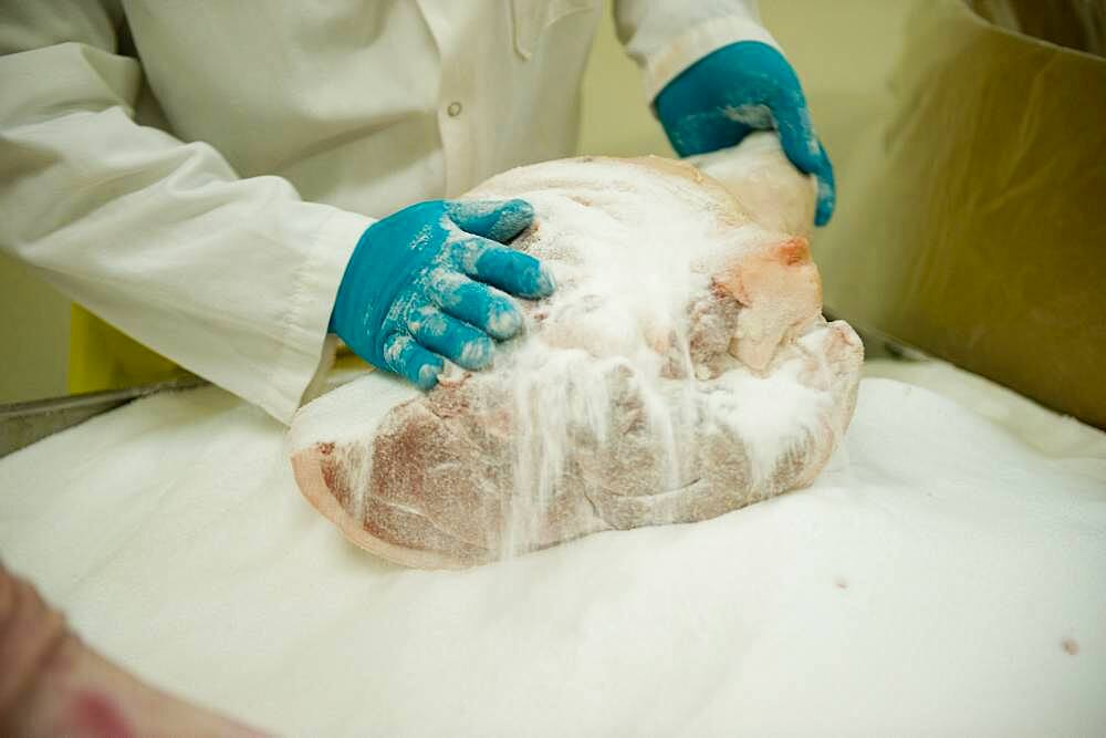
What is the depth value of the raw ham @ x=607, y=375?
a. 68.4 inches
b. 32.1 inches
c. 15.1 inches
b.
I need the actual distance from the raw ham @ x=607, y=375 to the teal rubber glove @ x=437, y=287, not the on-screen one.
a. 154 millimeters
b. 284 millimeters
a.
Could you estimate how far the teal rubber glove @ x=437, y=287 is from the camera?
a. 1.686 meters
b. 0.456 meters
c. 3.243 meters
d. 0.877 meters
d.
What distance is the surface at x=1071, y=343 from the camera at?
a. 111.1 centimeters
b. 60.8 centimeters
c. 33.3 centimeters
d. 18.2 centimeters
a.
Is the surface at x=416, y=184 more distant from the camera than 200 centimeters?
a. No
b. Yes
a.
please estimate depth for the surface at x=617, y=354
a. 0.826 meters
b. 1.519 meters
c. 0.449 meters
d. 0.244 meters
a.
